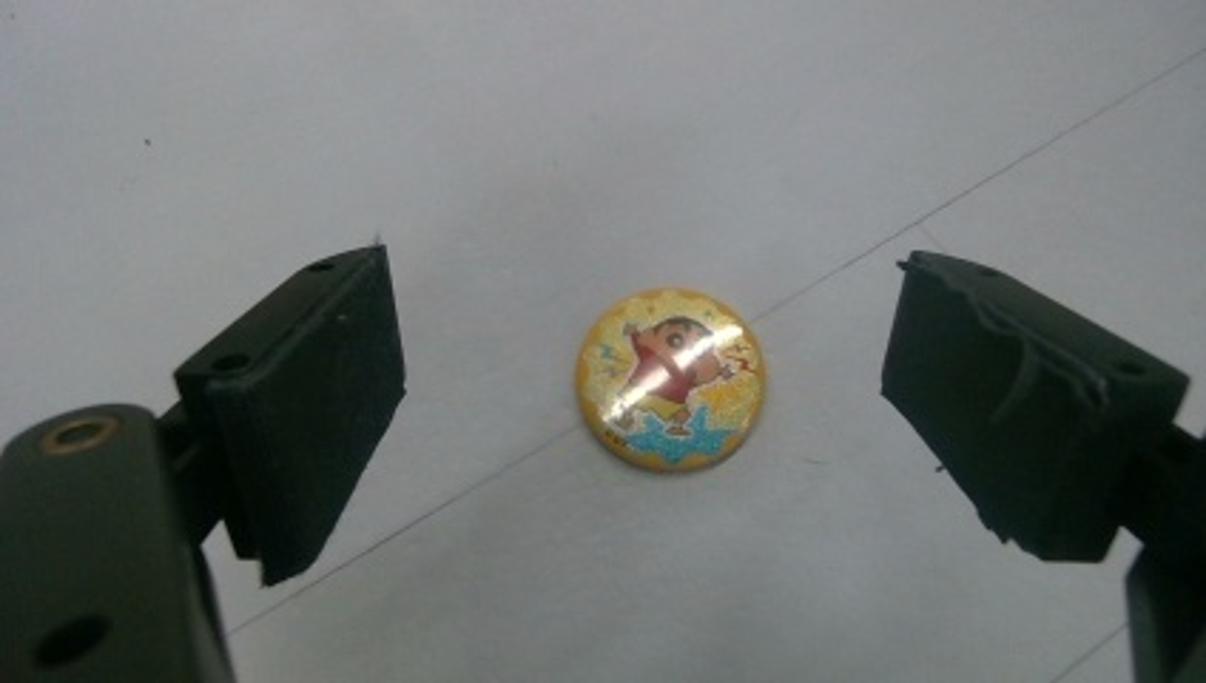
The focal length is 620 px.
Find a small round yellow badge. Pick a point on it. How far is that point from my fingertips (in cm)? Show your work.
Where the fingertips would meet: pixel (630, 315), depth ≈ 10.8 cm
Small round yellow badge: pixel (672, 371), depth ≈ 14.1 cm
Ahead = object depth - fingertip depth = 14.1 - 10.8 = 3.3 cm
Right of the fingertips ≈ 1.1 cm
Down from the fingertips ≈ 1.1 cm
Total distance = √(ahead² + right² + down²) = √(3.3² + 1.1² + 1.1²) = 3.6 cm
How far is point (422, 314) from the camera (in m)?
0.157
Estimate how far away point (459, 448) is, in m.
0.143
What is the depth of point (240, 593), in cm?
13.2
